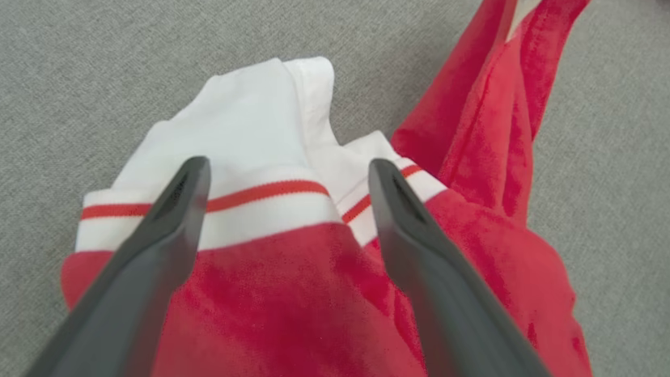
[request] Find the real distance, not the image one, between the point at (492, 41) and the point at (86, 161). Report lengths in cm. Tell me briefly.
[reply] I'd say 17.5 centimetres.
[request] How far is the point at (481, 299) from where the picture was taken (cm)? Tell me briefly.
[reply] Approximately 7.4 centimetres.
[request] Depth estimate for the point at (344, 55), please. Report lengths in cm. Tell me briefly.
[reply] The depth is 20.3 centimetres.
